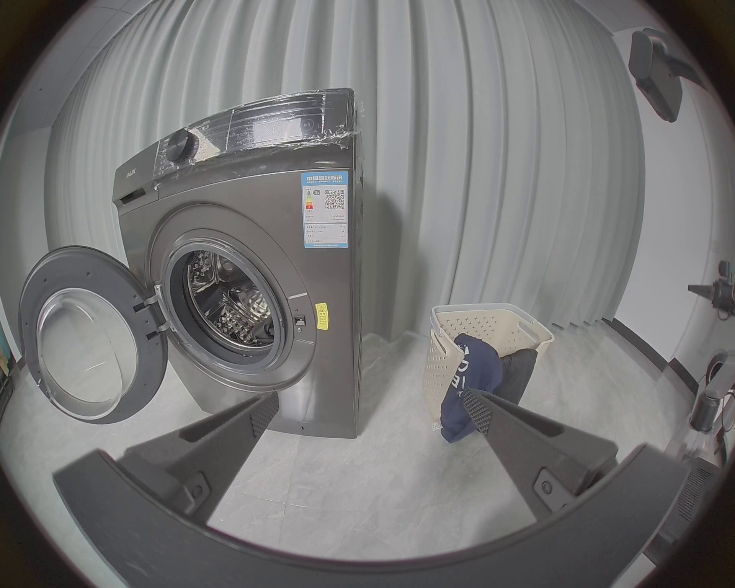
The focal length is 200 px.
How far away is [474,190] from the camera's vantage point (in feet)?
2.463

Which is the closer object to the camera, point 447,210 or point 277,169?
point 277,169

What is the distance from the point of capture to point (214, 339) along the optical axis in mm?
457

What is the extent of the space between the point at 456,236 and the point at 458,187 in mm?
207

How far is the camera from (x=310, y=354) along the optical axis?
1.268ft

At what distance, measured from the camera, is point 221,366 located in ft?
1.382

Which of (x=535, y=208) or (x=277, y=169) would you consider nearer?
(x=277, y=169)

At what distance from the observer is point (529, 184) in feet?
2.221

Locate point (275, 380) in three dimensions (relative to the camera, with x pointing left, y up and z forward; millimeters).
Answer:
(223, -211, 433)

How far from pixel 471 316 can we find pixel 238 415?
75.6 centimetres

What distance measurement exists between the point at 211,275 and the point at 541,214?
1521 mm

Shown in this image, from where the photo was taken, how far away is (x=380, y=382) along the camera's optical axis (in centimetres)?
78.2

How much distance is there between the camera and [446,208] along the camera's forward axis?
0.762 m

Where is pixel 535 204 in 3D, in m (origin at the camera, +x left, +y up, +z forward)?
(-0.863, 0.458, 0.766)

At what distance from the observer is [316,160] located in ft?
0.774

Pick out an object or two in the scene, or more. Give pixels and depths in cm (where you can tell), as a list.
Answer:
- machine door [84, 336]
- drum [231, 299]: 67.7 cm

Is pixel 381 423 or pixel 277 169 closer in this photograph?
pixel 277 169

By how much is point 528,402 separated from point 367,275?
90.7 cm
